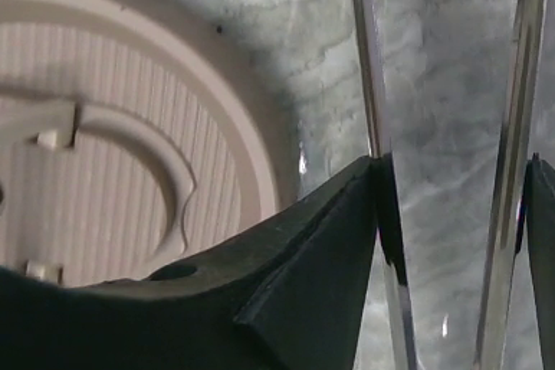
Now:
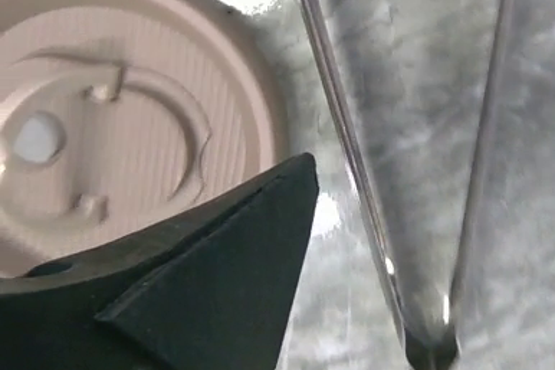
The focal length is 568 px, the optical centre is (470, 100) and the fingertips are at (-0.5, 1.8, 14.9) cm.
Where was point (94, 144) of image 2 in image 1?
[43, 202]
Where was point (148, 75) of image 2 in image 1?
[113, 113]
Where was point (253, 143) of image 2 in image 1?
[251, 192]
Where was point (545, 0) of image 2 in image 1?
out of view
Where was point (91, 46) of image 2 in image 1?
[34, 75]
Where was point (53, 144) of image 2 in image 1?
out of view
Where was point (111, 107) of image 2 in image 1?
[65, 155]
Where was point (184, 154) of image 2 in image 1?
[163, 210]
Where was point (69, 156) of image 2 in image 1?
[11, 217]
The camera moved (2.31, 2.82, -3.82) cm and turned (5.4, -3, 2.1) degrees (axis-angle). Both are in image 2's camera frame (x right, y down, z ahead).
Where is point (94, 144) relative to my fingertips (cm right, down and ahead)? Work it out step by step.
Match in image 1: (43, 202)
Lens distortion: small
With the camera's turn undone = (43, 202) rotated by (-5.4, 3, -2.1) degrees = (84, 268)
Shift in y = 268 - 144 = 124 px
Pixels from centre = 268 - 100 = 168 px
Depth = (focal length · move down - pixels from centre · move ahead) / shift = (568 · 2.82 - 168 · (-3.82)) / 124 = (1601.76 - (-641.76)) / 124 = 2243.52 / 124 = 18.1 cm
Right of the camera ≈ -12.2 cm
Down from the camera ≈ 1.4 cm
Offset = (right, down, depth) - fingertips = (-12.2, 1.4, 18.1) - (-0.5, 1.8, 14.9) = (-11.7, -0.4, 3.2) cm
Between the fingers? no
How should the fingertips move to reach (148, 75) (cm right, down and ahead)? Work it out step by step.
Match in image 1: (113, 113)
Lens distortion: small
With the camera's turn undone = (113, 113) rotated by (-5.4, 3, -2.1) degrees = (152, 178)
Shift in y = 178 - 75 = 103 px
Pixels from centre = 178 - 100 = 78 px
Depth = (focal length · move down - pixels from centre · move ahead) / shift = (568 · 2.82 - 78 · (-3.82)) / 103 = (1601.76 - (-297.96)) / 103 = 1899.72 / 103 = 18.4 cm
Right of the camera ≈ -10.6 cm
Down from the camera ≈ -0.8 cm
Offset = (right, down, depth) - fingertips = (-10.6, -0.8, 18.4) - (-0.5, 1.8, 14.9) = (-10.1, -2.6, 3.5) cm
Between the fingers? no
